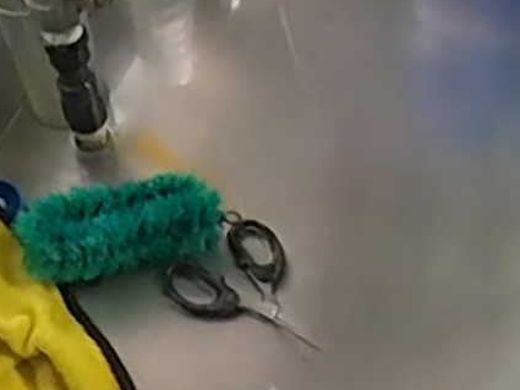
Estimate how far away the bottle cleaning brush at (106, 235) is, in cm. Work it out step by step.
Edges: (22, 249), (222, 203)
True size across the line of sight ≈ 12.9 cm
Size in pixels = √((222 − 22)² + (249 − 203)²) = 205 px
Focal length ≈ 940 px
Depth = focal length × true size / size in pixels = 940 × 12.9 / 205 = 59.2 cm
